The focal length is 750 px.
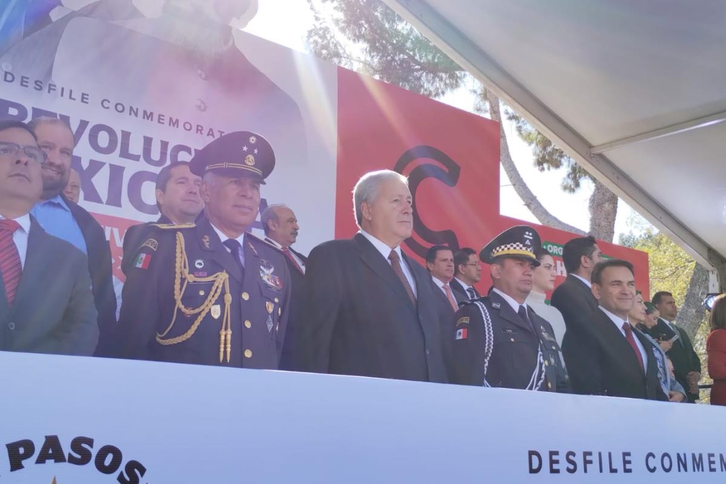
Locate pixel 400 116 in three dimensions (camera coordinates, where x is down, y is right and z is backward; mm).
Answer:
(-756, 228, -4516)

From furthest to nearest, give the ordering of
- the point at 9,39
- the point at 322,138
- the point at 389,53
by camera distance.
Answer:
the point at 389,53
the point at 322,138
the point at 9,39

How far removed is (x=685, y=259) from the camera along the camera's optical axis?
938 inches

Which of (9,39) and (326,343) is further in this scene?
(9,39)

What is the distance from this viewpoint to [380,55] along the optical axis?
46.5 feet

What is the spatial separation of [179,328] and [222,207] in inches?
16.4

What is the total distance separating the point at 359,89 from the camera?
13.9 ft

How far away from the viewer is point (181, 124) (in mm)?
3408

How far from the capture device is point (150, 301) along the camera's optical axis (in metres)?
2.28

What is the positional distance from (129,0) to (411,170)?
1.87 meters

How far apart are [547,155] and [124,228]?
11.9 metres

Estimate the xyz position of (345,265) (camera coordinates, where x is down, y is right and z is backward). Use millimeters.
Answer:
(78, -59, -2496)

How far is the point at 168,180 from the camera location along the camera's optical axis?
3307 millimetres

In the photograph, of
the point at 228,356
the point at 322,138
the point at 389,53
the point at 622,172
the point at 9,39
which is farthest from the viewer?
the point at 389,53

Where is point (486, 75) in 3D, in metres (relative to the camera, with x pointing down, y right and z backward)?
(-0.93, 0.69, -4.18)

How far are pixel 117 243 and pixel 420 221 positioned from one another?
192 centimetres

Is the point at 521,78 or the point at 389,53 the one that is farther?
the point at 389,53

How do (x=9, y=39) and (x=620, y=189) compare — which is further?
(x=620, y=189)

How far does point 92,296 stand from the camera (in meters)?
2.87

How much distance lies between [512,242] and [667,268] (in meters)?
23.6

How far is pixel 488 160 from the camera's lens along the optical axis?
16.5 feet

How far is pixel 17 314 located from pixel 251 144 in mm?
1011

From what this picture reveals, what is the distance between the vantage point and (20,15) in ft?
9.93
